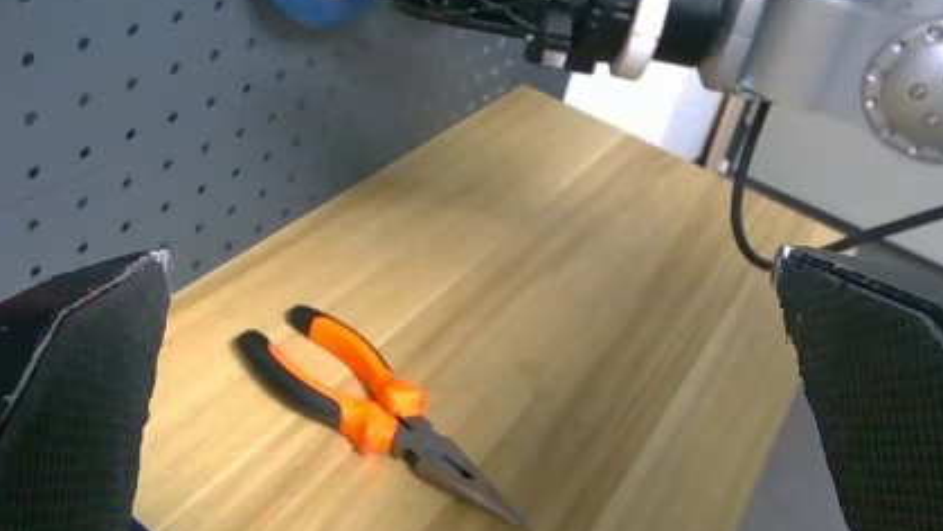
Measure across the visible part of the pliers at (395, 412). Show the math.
Physical size: about 4.1 cm
Endpoints: (363, 454), (417, 385)
Apparent size = sqrt((417 - 363)^2 + (454 - 385)^2) = 88 px
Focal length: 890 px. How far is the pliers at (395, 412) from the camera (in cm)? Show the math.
Depth = focal length * physical size / apparent size = 890 * 4.1 / 88 = 41.5 cm
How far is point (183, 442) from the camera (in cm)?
38.0
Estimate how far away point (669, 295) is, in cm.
52.9
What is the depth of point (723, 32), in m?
0.338
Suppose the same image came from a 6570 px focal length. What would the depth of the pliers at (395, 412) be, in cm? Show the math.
Depth = focal length * physical size / apparent size = 6570 * 4.1 / 88 = 306.1 cm
